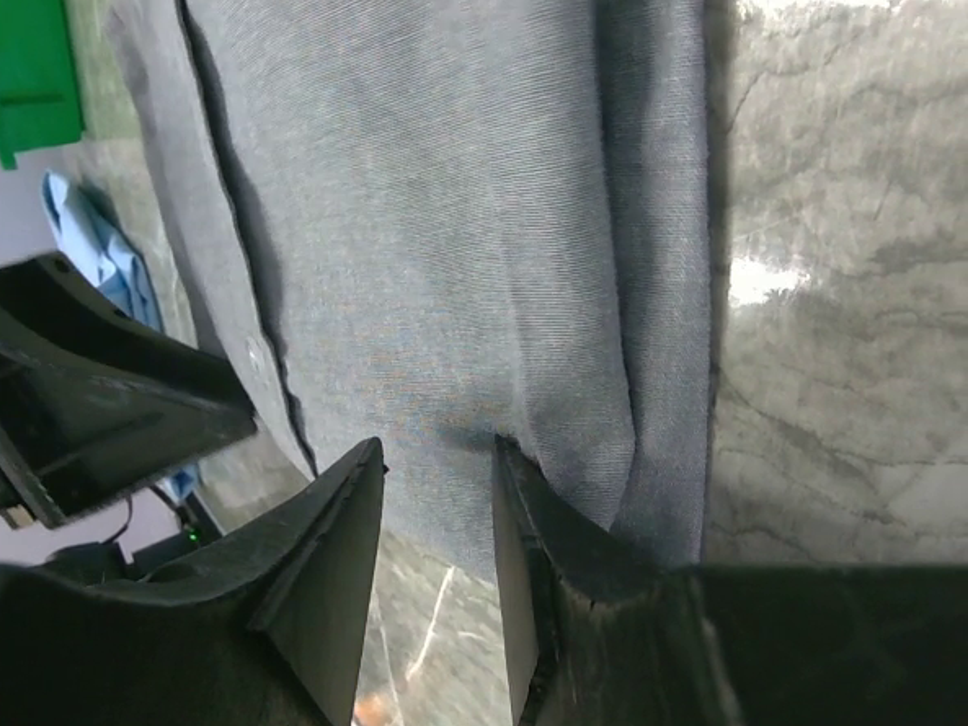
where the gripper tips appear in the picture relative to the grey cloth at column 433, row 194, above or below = below
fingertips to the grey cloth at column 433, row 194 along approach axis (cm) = 3
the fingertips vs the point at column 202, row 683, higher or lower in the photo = higher
